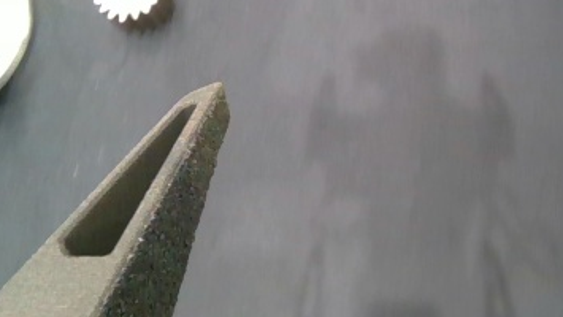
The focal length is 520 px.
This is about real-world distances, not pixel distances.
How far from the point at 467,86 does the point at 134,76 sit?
8.76 inches

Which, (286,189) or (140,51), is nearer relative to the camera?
(286,189)

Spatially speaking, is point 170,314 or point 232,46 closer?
point 170,314

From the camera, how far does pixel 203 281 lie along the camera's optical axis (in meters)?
0.326

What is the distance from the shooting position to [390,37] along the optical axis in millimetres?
341

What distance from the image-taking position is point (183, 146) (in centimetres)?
10.6

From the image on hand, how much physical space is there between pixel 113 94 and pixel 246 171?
105mm

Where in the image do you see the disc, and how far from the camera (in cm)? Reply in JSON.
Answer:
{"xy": [3, 15], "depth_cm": 38.6}

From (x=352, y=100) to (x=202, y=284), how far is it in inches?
5.74

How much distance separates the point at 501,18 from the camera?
13.01 inches

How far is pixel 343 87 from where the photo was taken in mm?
338

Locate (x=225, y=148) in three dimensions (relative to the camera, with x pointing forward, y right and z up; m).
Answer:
(0.343, -0.034, 0.007)

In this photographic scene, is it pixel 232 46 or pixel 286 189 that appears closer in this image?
pixel 286 189

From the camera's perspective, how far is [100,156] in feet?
1.164

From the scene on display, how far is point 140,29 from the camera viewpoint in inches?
14.62

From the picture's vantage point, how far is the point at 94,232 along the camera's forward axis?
0.092 metres

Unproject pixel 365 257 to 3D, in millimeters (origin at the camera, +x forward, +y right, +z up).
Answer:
(312, 51, -60)

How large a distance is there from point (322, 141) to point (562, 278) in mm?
169
